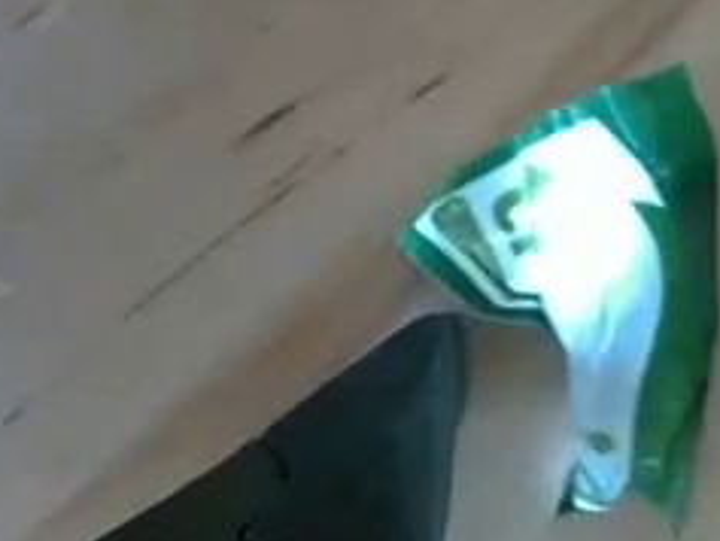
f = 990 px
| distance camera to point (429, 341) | 102 mm |
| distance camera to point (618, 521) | 121 mm |
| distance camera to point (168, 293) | 102 mm |
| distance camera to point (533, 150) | 101 mm |
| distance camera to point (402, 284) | 106 mm |
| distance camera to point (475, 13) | 98 mm |
